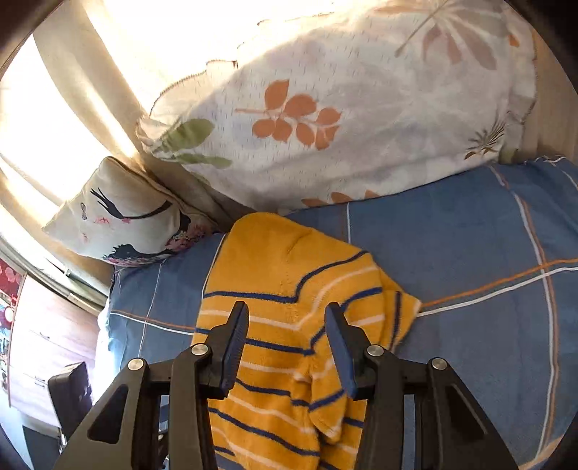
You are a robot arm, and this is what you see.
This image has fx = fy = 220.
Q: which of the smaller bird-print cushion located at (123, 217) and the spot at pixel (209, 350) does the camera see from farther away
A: smaller bird-print cushion located at (123, 217)
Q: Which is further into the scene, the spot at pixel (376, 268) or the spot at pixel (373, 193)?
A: spot at pixel (373, 193)
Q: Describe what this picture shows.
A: A black two-fingered gripper is positioned over a striped garment on a bed with a blue cover, with printed pillows and a bright curtain behind it.
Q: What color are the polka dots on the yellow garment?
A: The yellow garment has dark blue and pale stripes, not polka dots.
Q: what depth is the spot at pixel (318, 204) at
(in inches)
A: 12.0
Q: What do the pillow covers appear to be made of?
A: They appear to be made of woven fabric, such as cotton.
